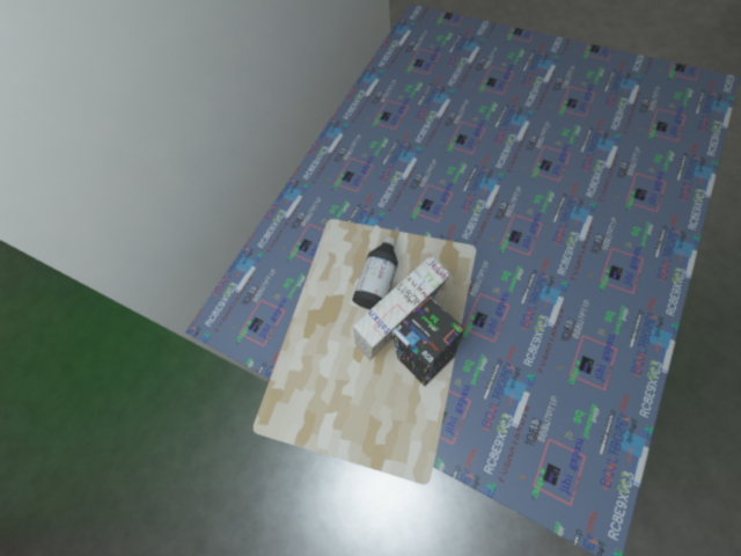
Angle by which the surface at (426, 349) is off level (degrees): 0
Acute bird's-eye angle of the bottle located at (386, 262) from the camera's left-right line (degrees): 72
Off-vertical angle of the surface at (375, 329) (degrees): 80
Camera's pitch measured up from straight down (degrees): 25
